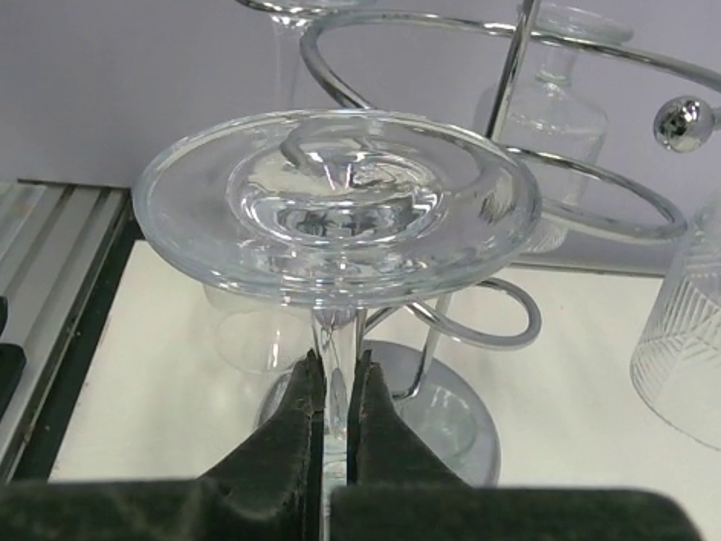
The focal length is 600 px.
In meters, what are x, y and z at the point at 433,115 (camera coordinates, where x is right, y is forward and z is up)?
(0.059, 0.493, 0.126)

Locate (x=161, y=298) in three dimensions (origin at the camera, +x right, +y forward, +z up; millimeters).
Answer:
(-144, 435, -21)

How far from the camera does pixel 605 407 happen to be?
1.332 feet

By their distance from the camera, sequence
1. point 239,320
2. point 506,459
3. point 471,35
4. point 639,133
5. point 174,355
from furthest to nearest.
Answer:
1. point 639,133
2. point 471,35
3. point 239,320
4. point 174,355
5. point 506,459

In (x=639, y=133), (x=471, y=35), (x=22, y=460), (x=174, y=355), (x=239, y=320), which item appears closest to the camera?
(x=22, y=460)

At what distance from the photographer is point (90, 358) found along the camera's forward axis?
0.386 metres

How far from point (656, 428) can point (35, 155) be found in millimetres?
521

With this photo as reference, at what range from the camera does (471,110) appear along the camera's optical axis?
49.3cm

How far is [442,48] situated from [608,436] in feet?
0.999

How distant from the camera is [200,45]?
0.451 metres

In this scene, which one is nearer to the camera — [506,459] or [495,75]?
[506,459]

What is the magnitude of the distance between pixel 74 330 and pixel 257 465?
36.5 centimetres

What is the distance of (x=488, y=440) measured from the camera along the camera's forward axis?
1.176ft

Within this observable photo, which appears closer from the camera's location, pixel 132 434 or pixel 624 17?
pixel 132 434

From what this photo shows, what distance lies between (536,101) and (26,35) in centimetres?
36.5

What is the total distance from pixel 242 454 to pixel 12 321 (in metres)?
0.377

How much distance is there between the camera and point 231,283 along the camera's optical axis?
0.381ft

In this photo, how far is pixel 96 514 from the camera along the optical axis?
0.107 feet

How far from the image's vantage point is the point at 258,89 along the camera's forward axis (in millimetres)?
474

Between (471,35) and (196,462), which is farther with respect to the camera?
(471,35)

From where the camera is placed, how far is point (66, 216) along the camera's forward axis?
49.4cm

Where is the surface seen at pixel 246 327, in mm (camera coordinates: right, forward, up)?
(-80, 422, -41)

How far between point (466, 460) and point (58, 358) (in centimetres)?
26.4
